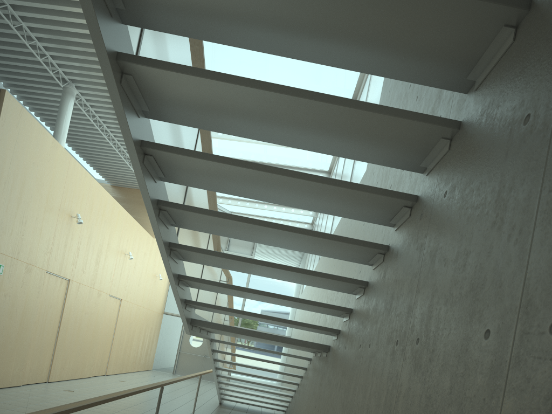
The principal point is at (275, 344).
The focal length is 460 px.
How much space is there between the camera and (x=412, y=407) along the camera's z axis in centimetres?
189

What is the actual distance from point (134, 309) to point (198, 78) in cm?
1182

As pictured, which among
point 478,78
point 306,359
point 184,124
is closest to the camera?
point 478,78

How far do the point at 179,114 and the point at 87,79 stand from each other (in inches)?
269

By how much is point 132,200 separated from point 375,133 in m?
13.0

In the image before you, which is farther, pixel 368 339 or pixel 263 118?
pixel 368 339

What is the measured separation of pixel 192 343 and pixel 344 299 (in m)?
12.7

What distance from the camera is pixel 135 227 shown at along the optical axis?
39.2 ft

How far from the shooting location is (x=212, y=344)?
22.8ft

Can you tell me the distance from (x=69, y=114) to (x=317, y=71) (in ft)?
14.0

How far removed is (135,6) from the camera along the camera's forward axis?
1.85 m

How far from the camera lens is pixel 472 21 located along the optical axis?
1.59m

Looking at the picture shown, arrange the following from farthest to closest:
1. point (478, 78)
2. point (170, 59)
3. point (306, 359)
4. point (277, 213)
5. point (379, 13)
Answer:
point (277, 213) > point (306, 359) > point (170, 59) > point (478, 78) > point (379, 13)

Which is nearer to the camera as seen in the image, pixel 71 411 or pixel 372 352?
pixel 71 411

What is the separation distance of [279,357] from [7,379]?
33.9 feet

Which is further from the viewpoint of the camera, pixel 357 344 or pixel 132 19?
pixel 357 344

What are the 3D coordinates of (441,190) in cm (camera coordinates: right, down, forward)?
(75, -70, 207)

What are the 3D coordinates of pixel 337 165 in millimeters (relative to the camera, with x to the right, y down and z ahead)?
(1364, -3988, 10211)

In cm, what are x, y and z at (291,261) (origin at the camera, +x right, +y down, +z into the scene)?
(58, -304, 1680)

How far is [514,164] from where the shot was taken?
54.8 inches

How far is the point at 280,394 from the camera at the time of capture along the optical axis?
9.13 m

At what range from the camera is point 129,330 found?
43.1ft

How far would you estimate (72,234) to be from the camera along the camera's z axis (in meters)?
8.61
